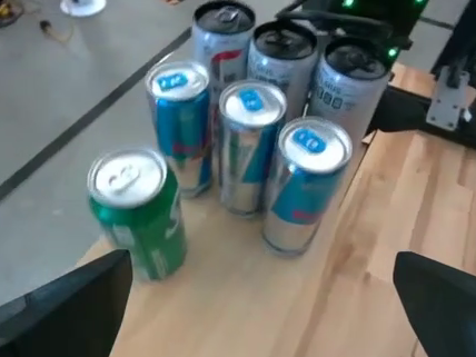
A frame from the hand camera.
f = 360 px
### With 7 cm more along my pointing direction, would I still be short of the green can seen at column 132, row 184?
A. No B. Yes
B

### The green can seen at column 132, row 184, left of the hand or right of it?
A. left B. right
A

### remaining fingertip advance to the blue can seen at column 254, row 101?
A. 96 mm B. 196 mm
B

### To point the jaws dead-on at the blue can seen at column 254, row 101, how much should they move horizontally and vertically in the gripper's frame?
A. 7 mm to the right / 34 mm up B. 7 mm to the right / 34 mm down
A

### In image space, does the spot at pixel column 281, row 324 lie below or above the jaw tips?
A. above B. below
B

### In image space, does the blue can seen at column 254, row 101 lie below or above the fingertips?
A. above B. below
A

